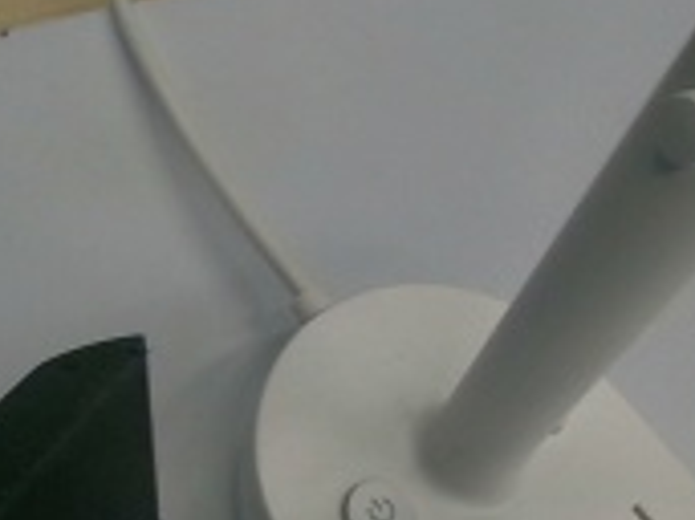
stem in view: Yes
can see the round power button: Yes
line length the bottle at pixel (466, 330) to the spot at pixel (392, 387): Not found
